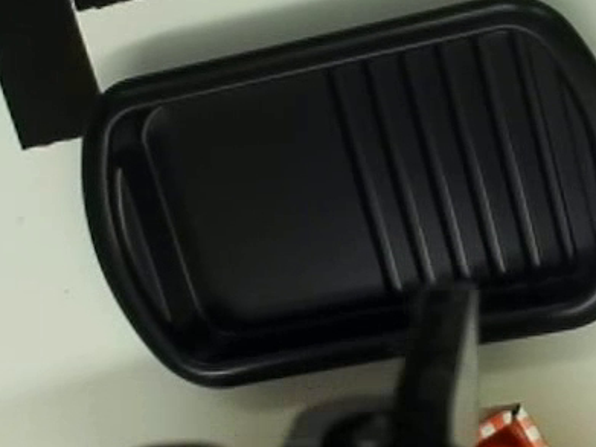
Distance of the surface at (108, 324) from the lens? Answer in a sentence. The surface at (108, 324) sits about 60.8 cm away.
the surface at (499, 421) further than 30 cm from cam
(yes/no) yes
How far is the surface at (528, 250) away from the surface at (16, 371)? Tell me briefly. Around 28.3 cm, point to point.
nearer the camera? the surface at (16, 371) or the surface at (442, 392)
Answer in a sentence. I'd say the surface at (442, 392).
Which object has the greater depth, the surface at (17, 302) or the surface at (528, 250)? Answer in a sentence. The surface at (17, 302) is further away.
Find the depth of the surface at (261, 244). Answer in a sentence. It's 56.3 cm away.
